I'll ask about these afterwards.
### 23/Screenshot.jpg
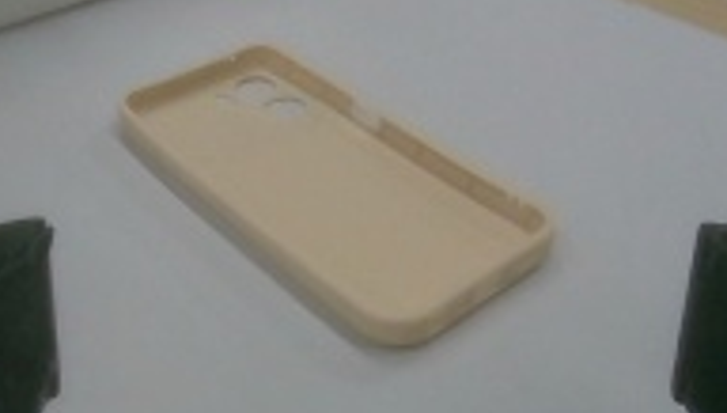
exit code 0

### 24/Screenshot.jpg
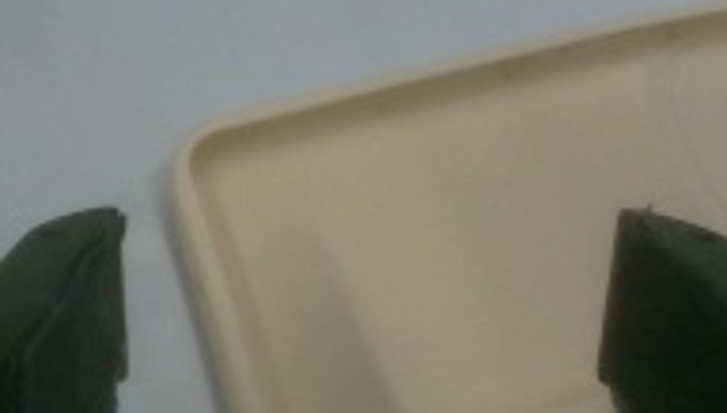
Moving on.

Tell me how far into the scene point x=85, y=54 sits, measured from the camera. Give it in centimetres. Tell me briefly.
Somewhere near 18.7 centimeters.
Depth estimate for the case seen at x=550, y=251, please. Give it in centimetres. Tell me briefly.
Depth: 18.0 centimeters.
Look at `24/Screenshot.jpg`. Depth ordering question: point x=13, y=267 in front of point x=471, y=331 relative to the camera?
yep
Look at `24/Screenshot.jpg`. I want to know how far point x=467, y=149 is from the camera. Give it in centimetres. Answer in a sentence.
The camera is 18.9 centimeters from point x=467, y=149.
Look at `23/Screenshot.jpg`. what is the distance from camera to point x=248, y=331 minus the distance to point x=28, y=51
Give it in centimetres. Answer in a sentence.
I'd say -12.4 centimeters.
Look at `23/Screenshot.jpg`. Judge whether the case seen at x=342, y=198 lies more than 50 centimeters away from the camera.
nope
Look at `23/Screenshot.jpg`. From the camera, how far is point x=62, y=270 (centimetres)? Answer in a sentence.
The depth is 26.3 centimeters.
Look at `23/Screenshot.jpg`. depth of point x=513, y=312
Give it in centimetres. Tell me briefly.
Depth: 25.9 centimeters.
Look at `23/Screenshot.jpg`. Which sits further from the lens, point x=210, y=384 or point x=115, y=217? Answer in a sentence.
The more distant is point x=115, y=217.
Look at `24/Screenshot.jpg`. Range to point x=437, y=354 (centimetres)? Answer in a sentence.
I'd say 16.6 centimeters.
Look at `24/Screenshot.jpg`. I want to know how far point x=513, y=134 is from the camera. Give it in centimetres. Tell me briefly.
19.2 centimeters, roughly.
